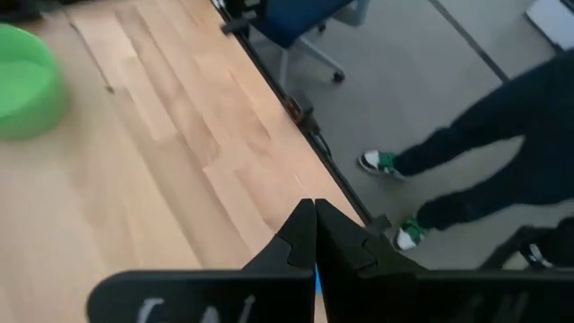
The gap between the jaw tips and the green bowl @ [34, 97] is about 34 centimetres.
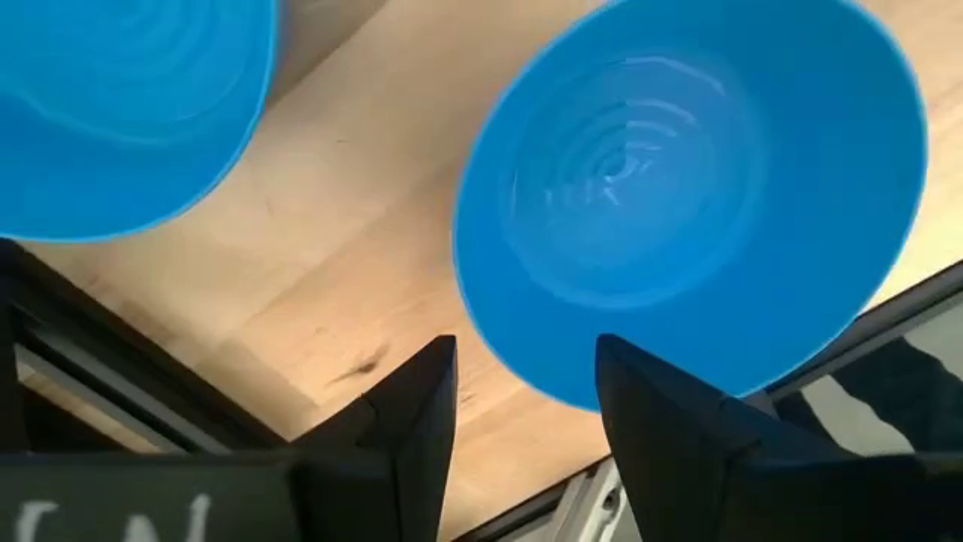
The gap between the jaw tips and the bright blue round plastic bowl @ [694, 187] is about 9 centimetres.
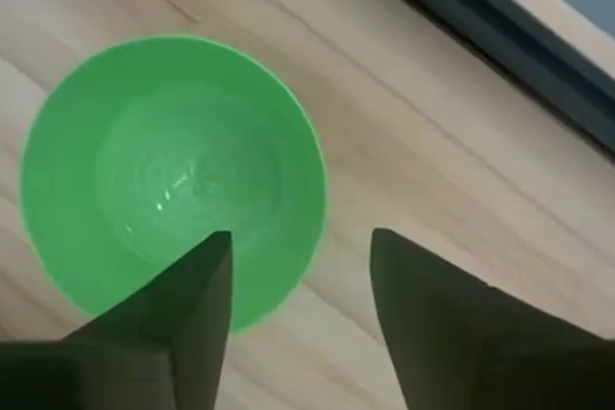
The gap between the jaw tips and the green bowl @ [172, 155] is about 12 centimetres.
